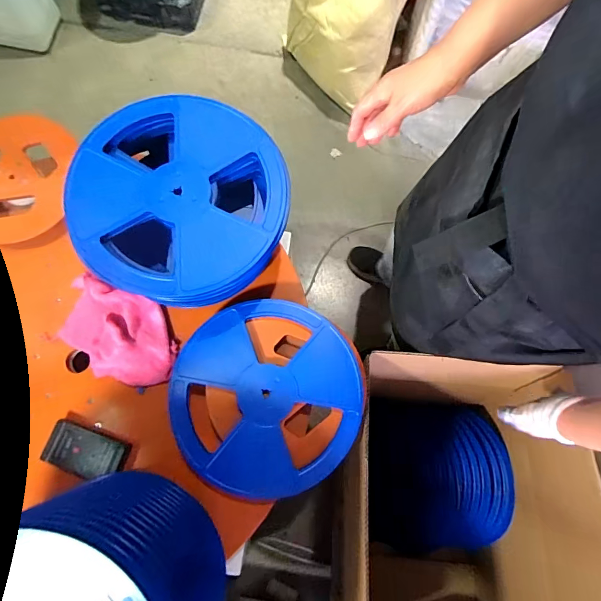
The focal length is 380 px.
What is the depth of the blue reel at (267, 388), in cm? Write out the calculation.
Edges: (266, 299), (266, 501)
Actual size across the view ≈ 35.0 cm
Size in the image = 501 − 299 = 202 px
Distance from the camera = focal length × actual size / size in the image = 380 × 35.0 / 202 = 65.8 cm
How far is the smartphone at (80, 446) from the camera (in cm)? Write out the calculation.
Edges: (49, 436), (123, 469)
Actual size across the view ≈ 14.0 cm
Size in the image = √((123 − 49)² + (469 − 436)²) = 81 px
Distance from the camera = focal length × actual size / size in the image = 380 × 14.0 / 81 = 65.7 cm
